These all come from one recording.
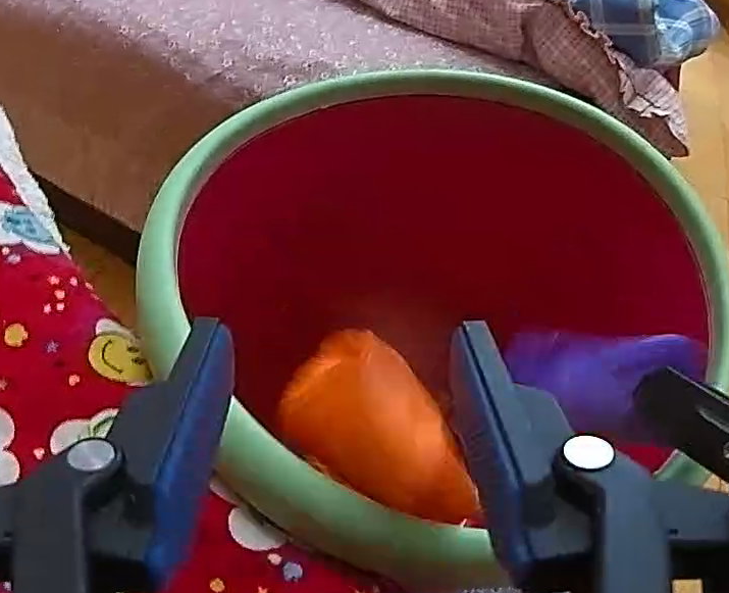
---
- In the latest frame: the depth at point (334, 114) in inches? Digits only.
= 11.9
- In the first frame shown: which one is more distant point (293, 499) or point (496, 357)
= point (293, 499)
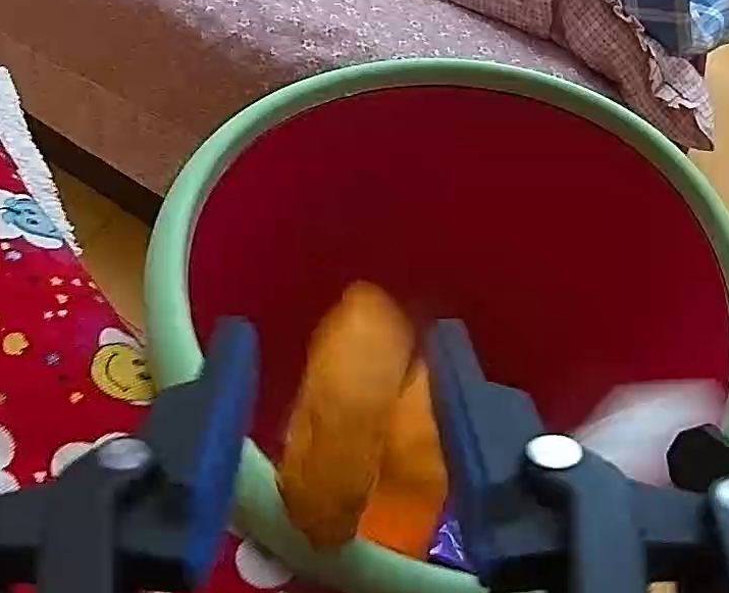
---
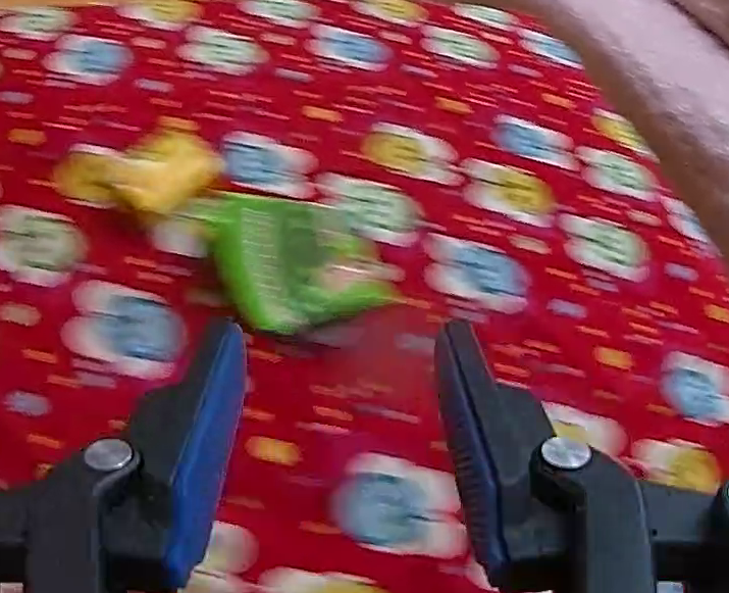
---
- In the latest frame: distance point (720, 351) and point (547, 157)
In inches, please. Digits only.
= 5.4
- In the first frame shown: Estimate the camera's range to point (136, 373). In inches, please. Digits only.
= 8.0
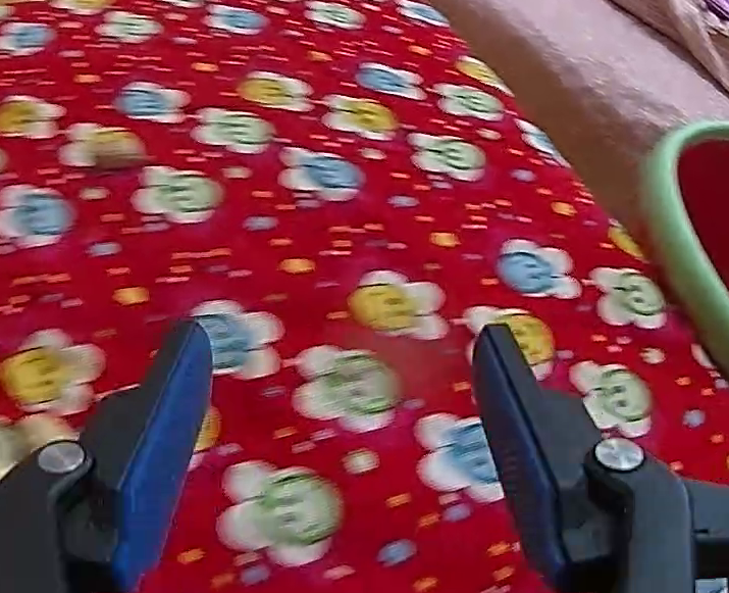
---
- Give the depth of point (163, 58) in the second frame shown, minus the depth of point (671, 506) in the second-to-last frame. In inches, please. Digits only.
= 20.3
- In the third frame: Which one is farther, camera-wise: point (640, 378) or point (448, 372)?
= point (640, 378)
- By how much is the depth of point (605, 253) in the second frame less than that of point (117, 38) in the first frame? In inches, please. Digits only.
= 11.4
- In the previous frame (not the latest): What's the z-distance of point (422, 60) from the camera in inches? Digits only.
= 13.7
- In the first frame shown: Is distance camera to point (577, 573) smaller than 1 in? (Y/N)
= N.
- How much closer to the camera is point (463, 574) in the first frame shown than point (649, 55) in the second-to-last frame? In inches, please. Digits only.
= 18.9
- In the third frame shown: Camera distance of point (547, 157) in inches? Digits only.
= 12.6
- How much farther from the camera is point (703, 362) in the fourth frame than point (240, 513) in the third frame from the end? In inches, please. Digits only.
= 4.2
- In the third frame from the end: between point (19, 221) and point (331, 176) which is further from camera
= point (331, 176)
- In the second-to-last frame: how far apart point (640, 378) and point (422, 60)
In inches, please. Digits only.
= 8.5
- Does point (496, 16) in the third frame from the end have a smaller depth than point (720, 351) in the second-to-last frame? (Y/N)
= N.
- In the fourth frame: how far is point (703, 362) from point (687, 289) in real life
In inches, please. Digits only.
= 1.5
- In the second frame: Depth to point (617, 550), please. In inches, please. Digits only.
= 2.6
